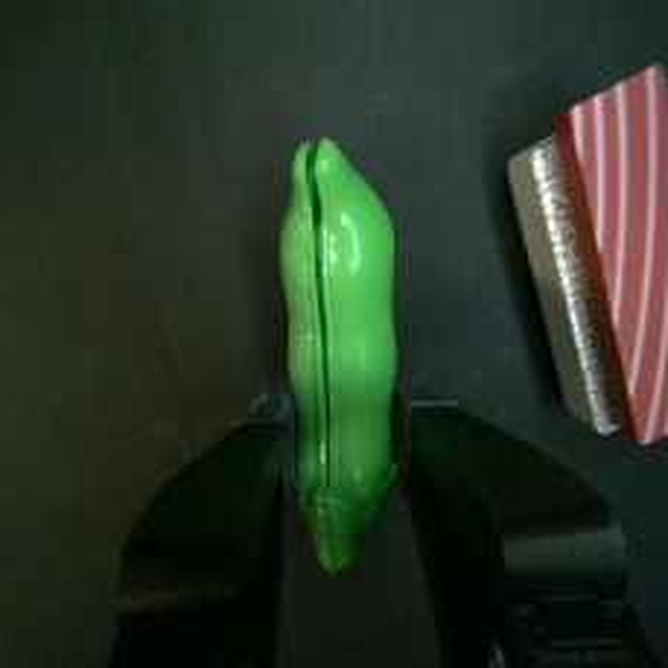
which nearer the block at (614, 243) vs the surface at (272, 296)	the block at (614, 243)
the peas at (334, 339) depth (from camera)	12.2 cm
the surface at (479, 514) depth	8.0 cm
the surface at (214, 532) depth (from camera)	7.2 cm
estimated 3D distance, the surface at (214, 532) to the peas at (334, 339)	5.8 cm
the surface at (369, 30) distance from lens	16.0 cm
